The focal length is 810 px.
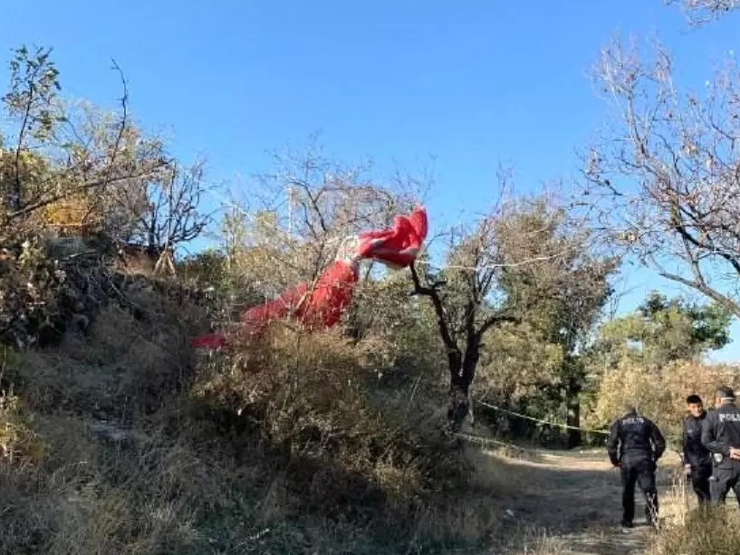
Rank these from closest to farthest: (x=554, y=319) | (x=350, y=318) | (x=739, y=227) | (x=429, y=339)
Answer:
1. (x=739, y=227)
2. (x=350, y=318)
3. (x=429, y=339)
4. (x=554, y=319)

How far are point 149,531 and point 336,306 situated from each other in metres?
5.54

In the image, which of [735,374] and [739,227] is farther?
[735,374]

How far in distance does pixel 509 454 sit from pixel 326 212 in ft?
31.3

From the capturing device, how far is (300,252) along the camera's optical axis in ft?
42.8

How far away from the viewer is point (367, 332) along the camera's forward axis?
12422mm

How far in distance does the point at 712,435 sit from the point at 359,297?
581 cm

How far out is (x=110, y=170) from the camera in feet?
18.4

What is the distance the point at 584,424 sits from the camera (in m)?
33.2

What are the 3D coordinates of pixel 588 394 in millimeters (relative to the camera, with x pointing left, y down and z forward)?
(-9081, 4861, 33155)

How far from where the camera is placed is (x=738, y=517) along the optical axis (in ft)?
23.5

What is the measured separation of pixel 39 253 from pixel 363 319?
25.3ft

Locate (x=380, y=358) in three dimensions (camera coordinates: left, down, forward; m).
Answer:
(-0.16, 1.13, 11.37)

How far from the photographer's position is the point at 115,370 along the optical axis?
34.1 ft

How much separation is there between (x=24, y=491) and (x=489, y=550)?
5.02 meters

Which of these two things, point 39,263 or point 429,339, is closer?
point 39,263

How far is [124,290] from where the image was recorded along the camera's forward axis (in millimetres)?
12875

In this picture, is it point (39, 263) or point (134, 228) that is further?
point (134, 228)

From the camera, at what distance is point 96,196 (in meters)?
6.73

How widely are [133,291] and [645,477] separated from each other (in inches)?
334

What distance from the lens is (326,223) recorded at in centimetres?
1525

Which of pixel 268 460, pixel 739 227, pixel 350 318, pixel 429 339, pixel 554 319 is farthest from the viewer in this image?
pixel 554 319

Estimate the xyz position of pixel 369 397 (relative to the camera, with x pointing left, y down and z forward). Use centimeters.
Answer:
(1, 150, 1009)
